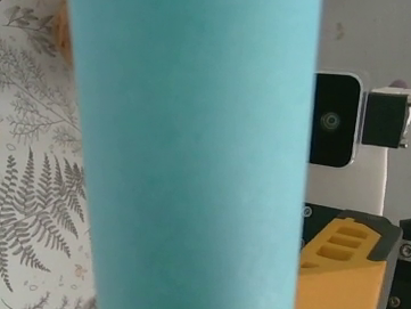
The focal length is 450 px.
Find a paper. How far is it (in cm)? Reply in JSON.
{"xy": [197, 194], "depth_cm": 4.2}
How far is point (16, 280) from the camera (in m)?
0.33
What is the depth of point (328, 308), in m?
0.13
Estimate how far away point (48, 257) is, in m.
0.37
